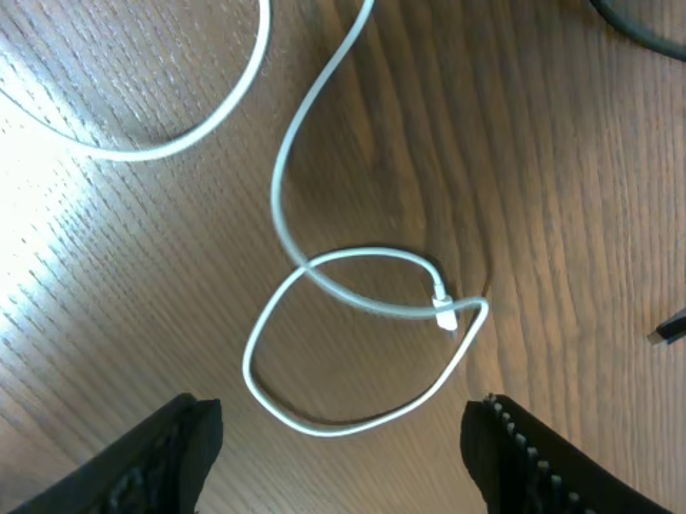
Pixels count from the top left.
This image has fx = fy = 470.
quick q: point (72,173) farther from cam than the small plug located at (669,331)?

no

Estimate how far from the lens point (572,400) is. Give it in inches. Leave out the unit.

11.3

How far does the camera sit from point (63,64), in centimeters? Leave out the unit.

13.9

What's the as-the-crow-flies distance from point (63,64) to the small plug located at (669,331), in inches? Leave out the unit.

13.0

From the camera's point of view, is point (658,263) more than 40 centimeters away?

no

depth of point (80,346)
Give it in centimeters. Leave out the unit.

18.2

